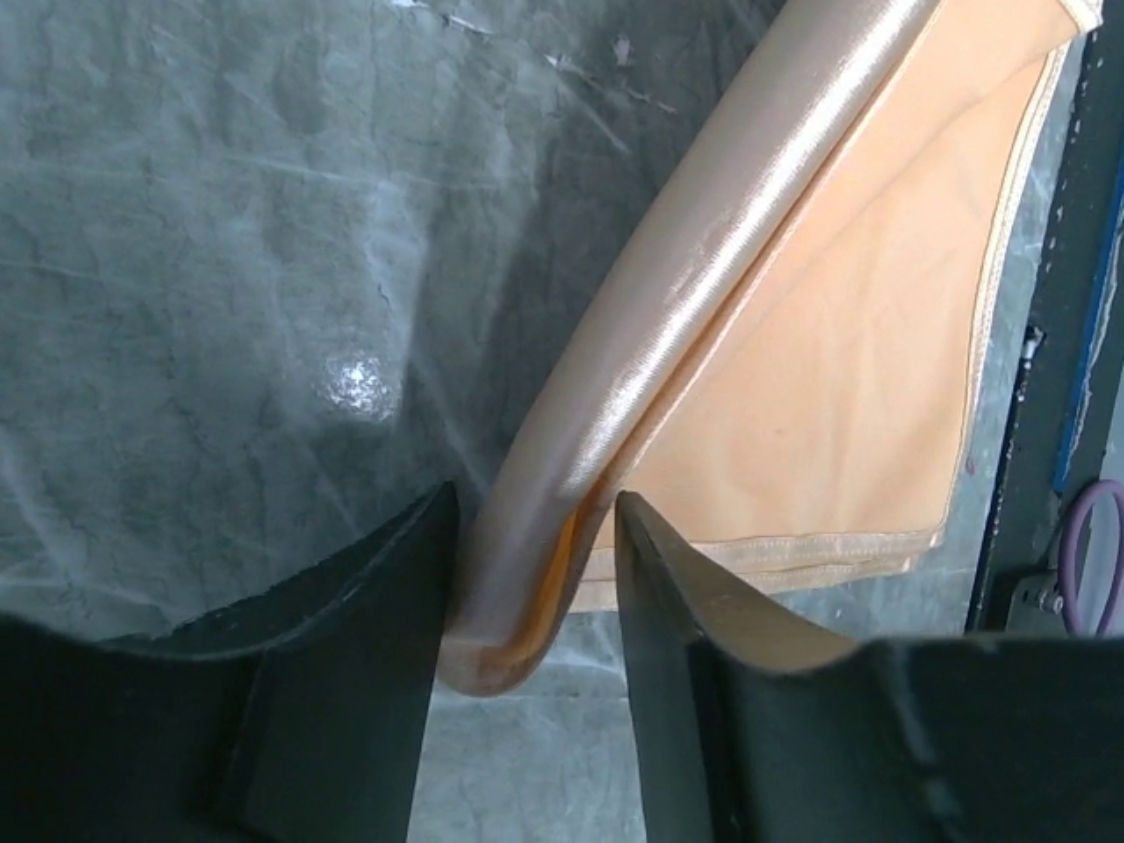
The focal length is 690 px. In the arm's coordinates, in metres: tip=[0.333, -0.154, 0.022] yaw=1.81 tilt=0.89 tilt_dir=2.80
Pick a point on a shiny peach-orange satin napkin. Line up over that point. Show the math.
Shiny peach-orange satin napkin: pixel (766, 373)
Going straight down, the gripper lands at: (532, 507)
Offset right in the picture: about 0.091 m
Offset up in the picture: about 0.023 m
Picture right, in the arm's axes = (cos(yaw), sin(yaw)) = (cos(1.81), sin(1.81)) = (-0.237, 0.972)
Picture up, in the arm's axes = (-sin(yaw), cos(yaw)) = (-0.972, -0.237)
Move = offset right * picture right + offset up * picture up = 0.091 * (-0.237, 0.972) + 0.023 * (-0.972, -0.237) = (-0.044, 0.083) m
New position = tip + move = (0.333, -0.154) + (-0.044, 0.083) = (0.289, -0.071) m
Length of the move = sqrt((-0.044)^2 + 0.083^2) = 0.094 m
Lined up to begin with (within 0.02 m)? 0.094 >= 0.02, so no
